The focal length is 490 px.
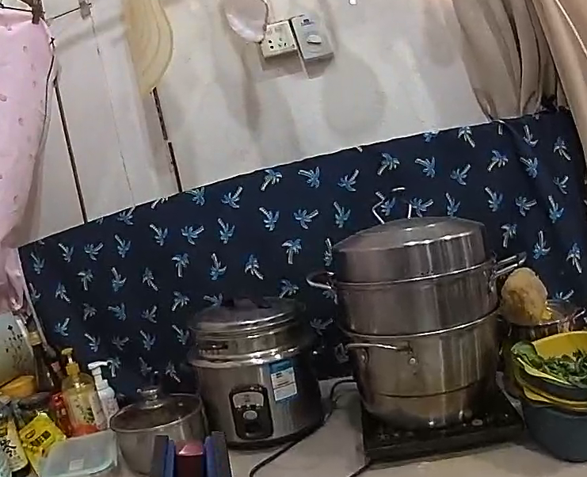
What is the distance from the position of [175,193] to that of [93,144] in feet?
0.916

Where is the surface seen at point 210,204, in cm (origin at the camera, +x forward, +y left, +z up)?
(113.2, 19.1, 8.0)

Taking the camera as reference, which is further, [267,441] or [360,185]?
[360,185]

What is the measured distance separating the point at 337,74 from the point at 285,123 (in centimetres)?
19.0

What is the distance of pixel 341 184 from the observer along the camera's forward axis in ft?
3.624

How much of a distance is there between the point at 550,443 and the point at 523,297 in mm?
277

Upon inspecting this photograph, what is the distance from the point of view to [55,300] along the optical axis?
120.5cm

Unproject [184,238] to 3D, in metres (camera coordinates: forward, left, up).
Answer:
(1.147, 0.255, 0.003)

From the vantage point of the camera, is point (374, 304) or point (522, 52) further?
point (522, 52)

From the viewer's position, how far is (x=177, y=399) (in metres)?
0.896

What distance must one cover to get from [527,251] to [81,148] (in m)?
1.167

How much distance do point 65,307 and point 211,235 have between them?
461mm

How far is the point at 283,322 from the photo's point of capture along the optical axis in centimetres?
90.6

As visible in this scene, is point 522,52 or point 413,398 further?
point 522,52

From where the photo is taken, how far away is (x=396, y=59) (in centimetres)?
120.1

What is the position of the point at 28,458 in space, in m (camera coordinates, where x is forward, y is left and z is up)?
(0.876, 0.570, -0.470)

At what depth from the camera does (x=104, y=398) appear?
3.507ft

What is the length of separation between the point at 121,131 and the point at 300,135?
47.7cm

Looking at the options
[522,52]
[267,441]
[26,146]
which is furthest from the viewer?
[26,146]

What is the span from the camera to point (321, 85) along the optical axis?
121.7 cm

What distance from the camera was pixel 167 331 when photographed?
3.929 feet

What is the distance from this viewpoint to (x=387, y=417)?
79.6 cm

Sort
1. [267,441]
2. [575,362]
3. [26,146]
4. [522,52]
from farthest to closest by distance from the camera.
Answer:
[26,146] → [522,52] → [267,441] → [575,362]
